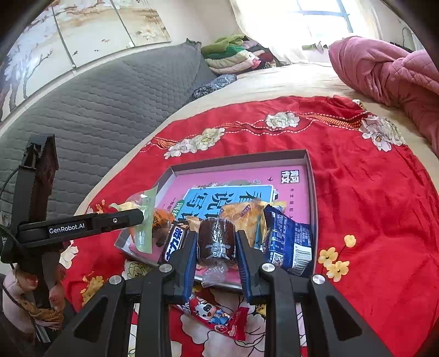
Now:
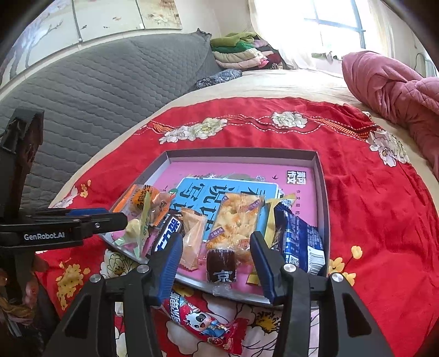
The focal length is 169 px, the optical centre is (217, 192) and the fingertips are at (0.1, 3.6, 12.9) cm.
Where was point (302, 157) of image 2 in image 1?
[294, 156]
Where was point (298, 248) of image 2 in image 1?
[284, 246]
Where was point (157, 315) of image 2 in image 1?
[173, 310]
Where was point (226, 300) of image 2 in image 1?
[230, 292]
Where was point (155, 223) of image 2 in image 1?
[166, 232]
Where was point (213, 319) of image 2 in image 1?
[218, 309]
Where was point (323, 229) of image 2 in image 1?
[313, 225]
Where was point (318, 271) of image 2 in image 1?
[305, 266]
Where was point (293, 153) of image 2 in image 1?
[286, 154]
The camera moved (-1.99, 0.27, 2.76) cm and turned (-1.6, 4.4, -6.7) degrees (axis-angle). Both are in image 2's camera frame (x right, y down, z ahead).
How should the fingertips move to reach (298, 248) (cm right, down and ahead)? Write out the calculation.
Same point in image 1: (284, 246)
Lens distortion: too large to triangulate
Estimated depth ≈ 12.1 cm
Right of the camera ≈ 6.6 cm
Down from the camera ≈ 4.6 cm
From the fingertips = (right, down, depth) - fingertips = (6.6, 4.6, 12.1) - (0.1, 3.6, 12.9) = (6.5, 1.0, -0.8) cm
Between the fingers? no
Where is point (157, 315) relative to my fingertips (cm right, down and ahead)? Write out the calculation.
Same point in image 1: (173, 310)
Lens distortion: too large to triangulate
Estimated depth ≈ 13.6 cm
Right of the camera ≈ -6.4 cm
Down from the camera ≈ 13.2 cm
From the fingertips = (right, down, depth) - fingertips = (-6.4, 13.2, 13.6) - (0.1, 3.6, 12.9) = (-6.5, 9.6, 0.7) cm
Between the fingers? no
